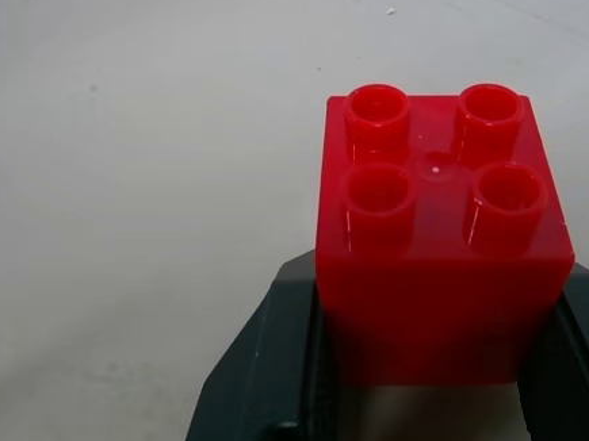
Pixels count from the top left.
est. length of the red cube ... 44 millimetres
width of the red cube in scene ... 32 millimetres
